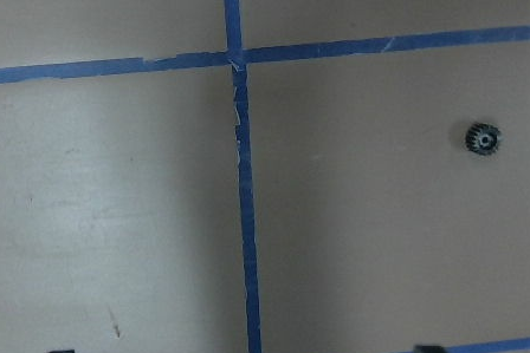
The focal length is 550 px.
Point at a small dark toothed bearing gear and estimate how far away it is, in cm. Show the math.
Pixel: (483, 136)
Opposite edges: (468, 132), (498, 145)
Apparent size = √((498 − 468)² + (145 − 132)²) = 33 px
Actual size ≈ 2.3 cm
Distance from the camera = focal length × actual size / apparent size = 550 × 2.3 / 33 = 38.3 cm
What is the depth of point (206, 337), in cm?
41.9
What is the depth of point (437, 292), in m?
0.418
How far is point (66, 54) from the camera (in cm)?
36.6
